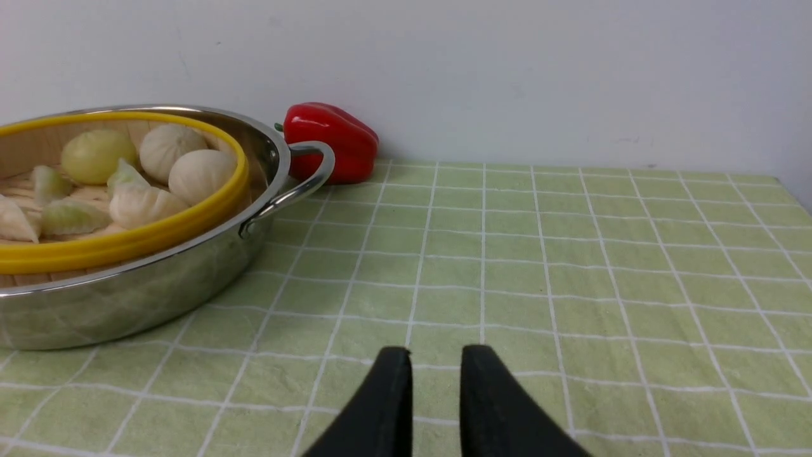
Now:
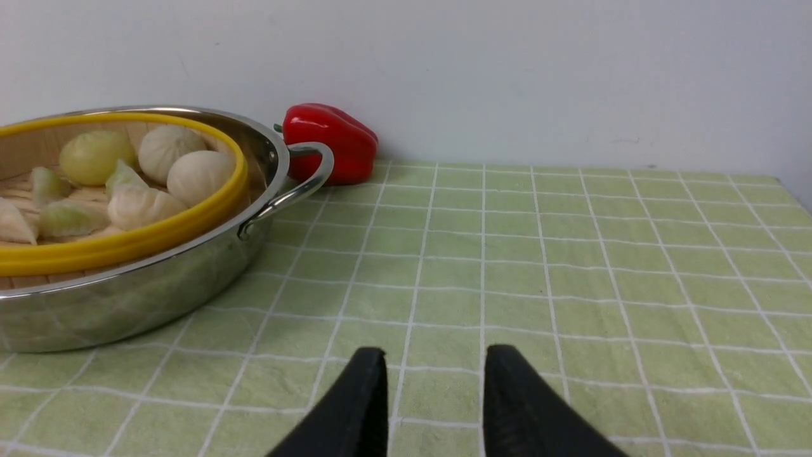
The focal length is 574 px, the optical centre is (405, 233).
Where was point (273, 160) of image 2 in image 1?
[274, 159]
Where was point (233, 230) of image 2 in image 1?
[235, 228]
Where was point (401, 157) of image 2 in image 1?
[401, 156]
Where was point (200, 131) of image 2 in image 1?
[201, 130]
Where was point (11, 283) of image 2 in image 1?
[13, 281]
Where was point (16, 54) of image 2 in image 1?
[18, 53]
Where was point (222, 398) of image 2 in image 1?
[223, 395]
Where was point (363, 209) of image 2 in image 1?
[363, 208]
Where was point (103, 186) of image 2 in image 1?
[104, 185]
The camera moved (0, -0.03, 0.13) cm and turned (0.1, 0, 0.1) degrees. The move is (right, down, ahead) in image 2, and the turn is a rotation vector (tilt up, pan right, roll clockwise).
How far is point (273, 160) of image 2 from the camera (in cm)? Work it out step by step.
In image 1: (274, 159)
Lens distortion: small
Without the rotation = (274, 159) rotated by (-0.1, 0, -0.1) degrees = (274, 160)
Disparity in x = 274 - 273 = 1 px, too small to triangulate
Depth ~ 37.3 cm
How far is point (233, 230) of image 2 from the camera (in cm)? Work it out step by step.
In image 1: (235, 228)
Lens distortion: small
Without the rotation = (235, 228) rotated by (-0.1, 0, -0.1) degrees = (235, 229)
Disparity in x = 235 - 233 = 2 px, too small to triangulate
Depth ~ 30.1 cm
